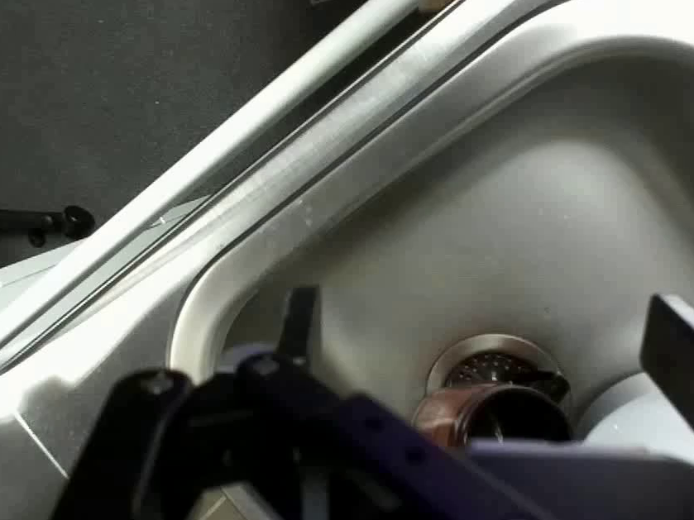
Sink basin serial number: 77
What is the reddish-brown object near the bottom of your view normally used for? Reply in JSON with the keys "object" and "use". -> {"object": "mug", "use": "holding drinks"}
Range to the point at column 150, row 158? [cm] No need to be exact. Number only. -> 130
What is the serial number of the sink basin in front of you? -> 77
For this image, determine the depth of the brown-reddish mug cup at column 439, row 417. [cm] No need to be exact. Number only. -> 48
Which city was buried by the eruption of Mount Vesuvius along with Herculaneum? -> Pompeii
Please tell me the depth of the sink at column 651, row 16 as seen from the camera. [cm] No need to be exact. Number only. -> 28
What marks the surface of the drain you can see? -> Small round holes
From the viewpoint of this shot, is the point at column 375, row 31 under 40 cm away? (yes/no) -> Yes
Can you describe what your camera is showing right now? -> I'm looking down into a metal sink with a reddish-brown mug near the drain and a pale, rounded dish beside it. Dark gripper parts fill the bottom of the view, and a dark grey floor shows at the upper left beyond a long pale bar.
